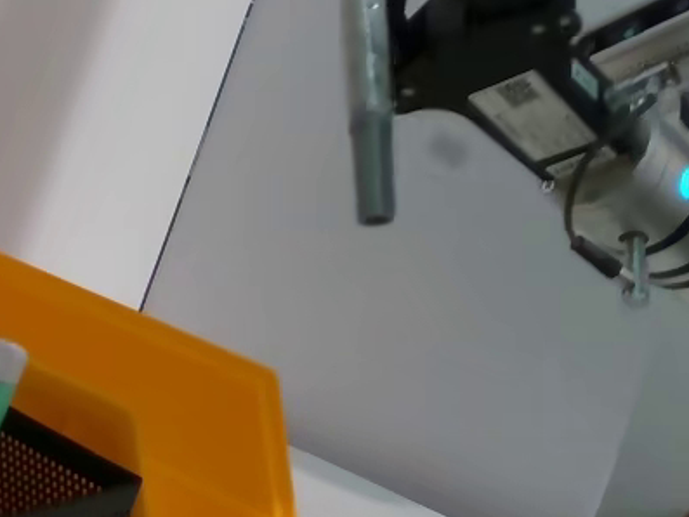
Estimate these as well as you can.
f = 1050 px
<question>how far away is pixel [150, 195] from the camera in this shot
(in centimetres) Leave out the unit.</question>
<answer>83.9</answer>
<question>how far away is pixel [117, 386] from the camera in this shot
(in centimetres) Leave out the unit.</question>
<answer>50.7</answer>
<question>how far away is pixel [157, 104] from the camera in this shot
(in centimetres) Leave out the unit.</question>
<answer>79.7</answer>
